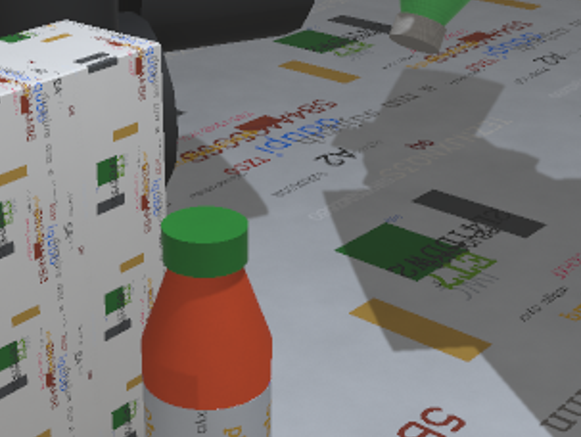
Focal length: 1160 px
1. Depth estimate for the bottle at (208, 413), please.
The camera is separated from the bottle at (208, 413) by 0.400 m.
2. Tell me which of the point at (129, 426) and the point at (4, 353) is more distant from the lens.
Given the point at (129, 426) and the point at (4, 353), the farther one from the lens is the point at (129, 426).
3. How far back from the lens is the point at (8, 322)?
The camera sees the point at (8, 322) at a depth of 0.420 m.
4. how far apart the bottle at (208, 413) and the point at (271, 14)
Taking depth into account, the bottle at (208, 413) and the point at (271, 14) are 0.260 m apart.
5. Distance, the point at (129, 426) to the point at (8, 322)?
The segment joining the point at (129, 426) and the point at (8, 322) has a length of 0.097 m.
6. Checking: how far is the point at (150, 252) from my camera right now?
The point at (150, 252) sits 0.475 m from the camera.
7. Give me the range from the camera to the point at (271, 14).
Judging by eye, the point at (271, 14) is 0.595 m from the camera.
